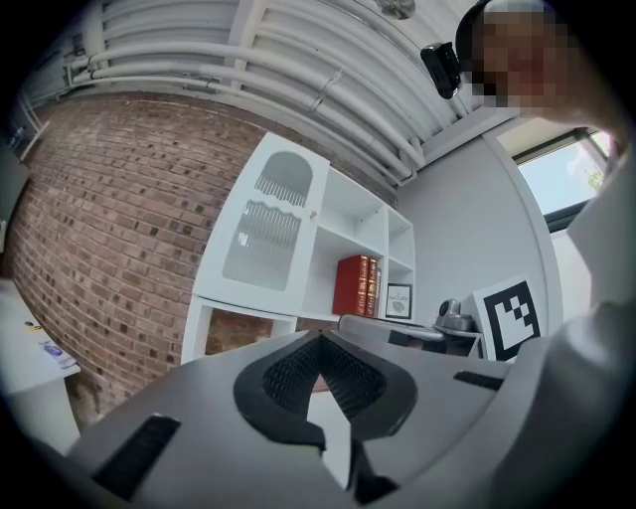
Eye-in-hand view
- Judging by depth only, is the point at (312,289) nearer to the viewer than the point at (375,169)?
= yes
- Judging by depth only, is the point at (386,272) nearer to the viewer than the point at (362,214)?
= yes
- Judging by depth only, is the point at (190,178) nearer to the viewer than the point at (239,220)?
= no
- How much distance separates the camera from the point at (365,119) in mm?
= 822
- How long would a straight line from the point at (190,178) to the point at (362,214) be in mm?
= 1006
